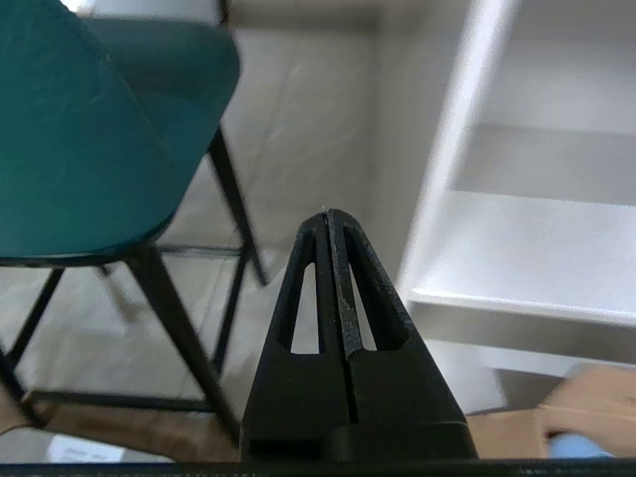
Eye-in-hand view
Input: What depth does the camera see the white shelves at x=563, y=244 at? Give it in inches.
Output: About 19.5 inches.
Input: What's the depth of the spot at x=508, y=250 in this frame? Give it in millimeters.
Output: About 488 millimeters.
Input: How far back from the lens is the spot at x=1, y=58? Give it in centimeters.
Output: About 21.7 centimeters.
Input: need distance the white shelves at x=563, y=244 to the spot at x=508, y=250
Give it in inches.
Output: About 2.6 inches.
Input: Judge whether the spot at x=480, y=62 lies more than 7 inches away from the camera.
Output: Yes.
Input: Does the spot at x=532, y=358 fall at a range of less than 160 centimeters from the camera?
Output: Yes.
